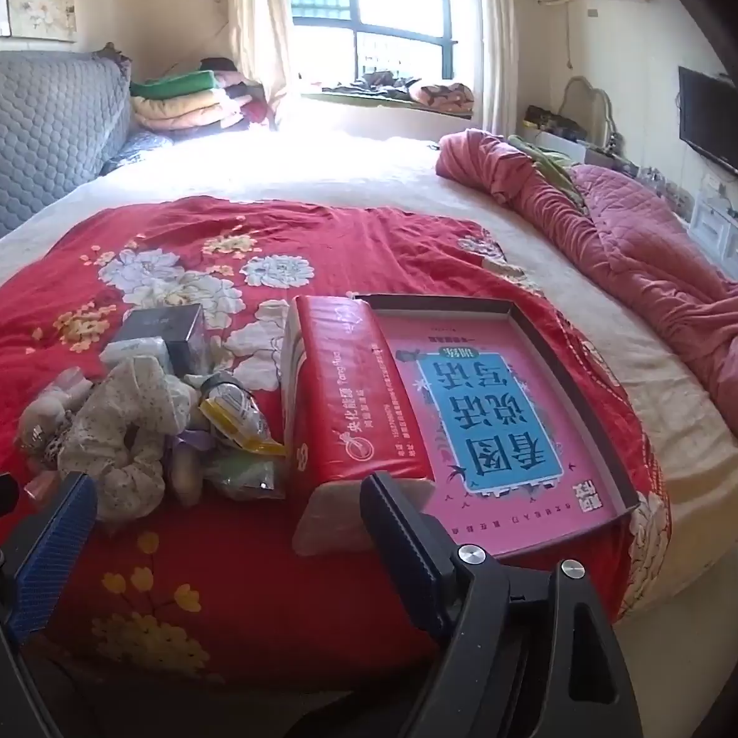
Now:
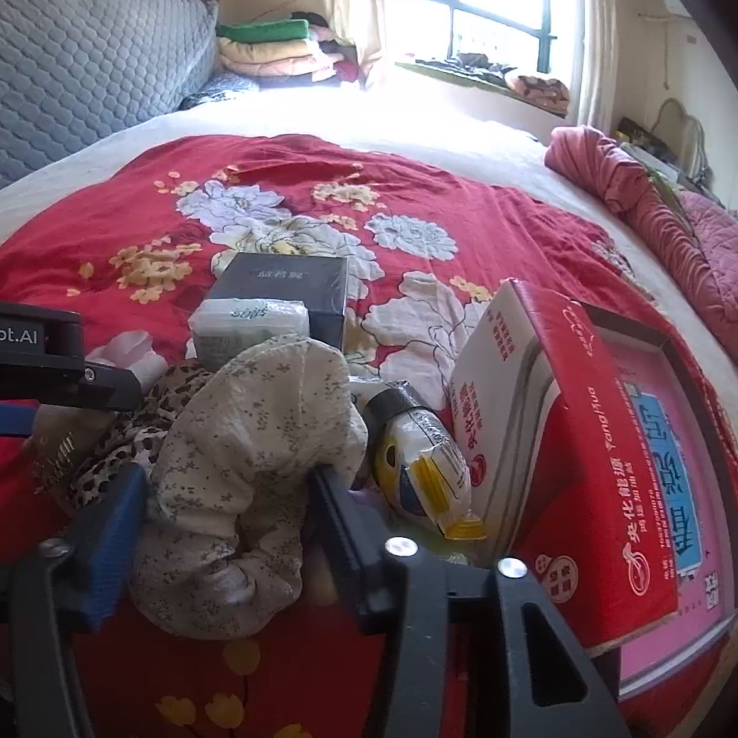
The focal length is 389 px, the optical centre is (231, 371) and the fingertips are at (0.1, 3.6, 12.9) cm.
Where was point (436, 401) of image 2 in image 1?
[269, 385]
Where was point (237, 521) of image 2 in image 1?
[126, 450]
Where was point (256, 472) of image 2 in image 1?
[124, 422]
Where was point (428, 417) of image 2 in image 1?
[229, 387]
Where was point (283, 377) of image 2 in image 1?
[126, 376]
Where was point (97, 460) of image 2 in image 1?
[56, 436]
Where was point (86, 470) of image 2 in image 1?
[51, 441]
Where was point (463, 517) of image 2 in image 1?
[257, 438]
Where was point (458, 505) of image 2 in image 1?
[245, 429]
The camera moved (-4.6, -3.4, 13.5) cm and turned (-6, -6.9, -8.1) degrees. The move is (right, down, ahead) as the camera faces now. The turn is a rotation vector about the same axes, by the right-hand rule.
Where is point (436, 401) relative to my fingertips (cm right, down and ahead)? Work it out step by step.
Match in image 1: (269, 385)
Lens distortion: too large to triangulate
Depth ≈ 21.2 cm
Right of the camera ≈ 12.4 cm
Down from the camera ≈ 1.9 cm
Offset = (right, down, depth) - fingertips = (12.4, 1.9, 21.2) - (0.1, 3.6, 12.9) = (12.3, -1.7, 8.3) cm
Between the fingers? no
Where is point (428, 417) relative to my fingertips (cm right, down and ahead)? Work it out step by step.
Match in image 1: (229, 387)
Lens distortion: too large to triangulate
Depth ≈ 13.6 cm
Right of the camera ≈ 7.6 cm
Down from the camera ≈ 1.8 cm
Offset = (right, down, depth) - fingertips = (7.6, 1.8, 13.6) - (0.1, 3.6, 12.9) = (7.5, -1.8, 0.7) cm
Between the fingers? no
